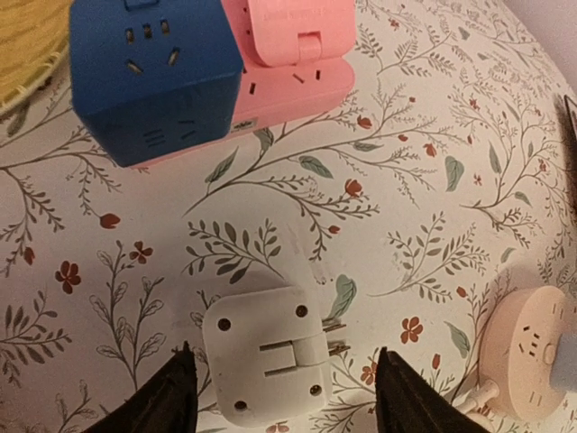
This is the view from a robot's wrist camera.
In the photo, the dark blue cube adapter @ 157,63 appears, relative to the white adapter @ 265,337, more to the left.
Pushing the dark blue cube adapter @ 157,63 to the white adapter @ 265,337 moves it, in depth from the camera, farther
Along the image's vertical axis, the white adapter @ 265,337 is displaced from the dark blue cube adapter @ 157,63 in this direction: down.
